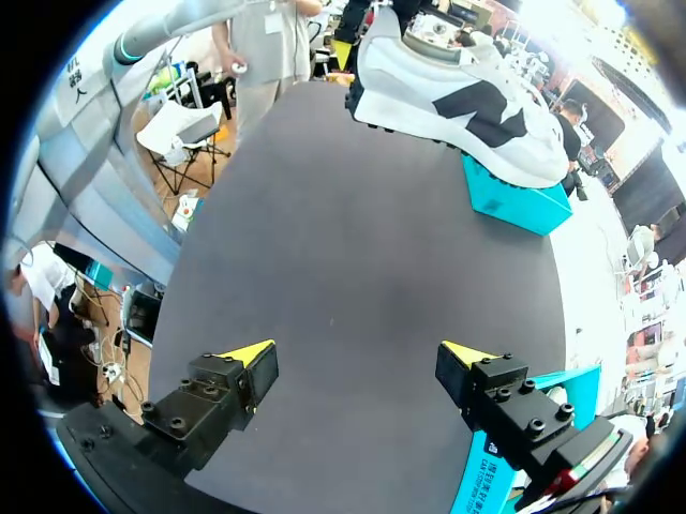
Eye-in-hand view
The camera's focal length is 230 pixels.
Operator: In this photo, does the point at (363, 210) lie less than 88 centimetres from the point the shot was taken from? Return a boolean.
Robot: True
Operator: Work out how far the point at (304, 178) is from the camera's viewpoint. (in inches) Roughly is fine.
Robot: Its depth is about 19 inches.
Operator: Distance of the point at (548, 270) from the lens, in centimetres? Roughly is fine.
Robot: 48 centimetres, roughly.
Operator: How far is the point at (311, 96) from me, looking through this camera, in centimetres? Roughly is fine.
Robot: I'd say 65 centimetres.
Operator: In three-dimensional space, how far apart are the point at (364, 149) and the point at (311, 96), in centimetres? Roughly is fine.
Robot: That's roughly 38 centimetres.
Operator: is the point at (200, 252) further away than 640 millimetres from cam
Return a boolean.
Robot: False
